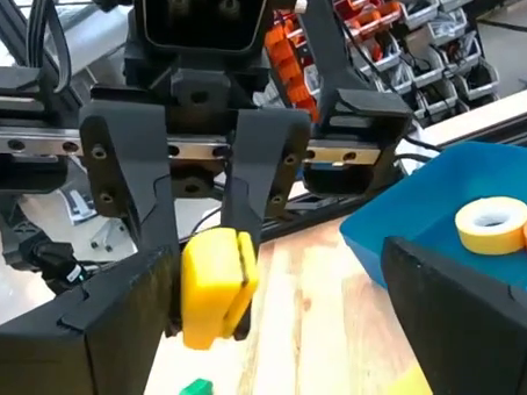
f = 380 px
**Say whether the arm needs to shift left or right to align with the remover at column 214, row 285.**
left

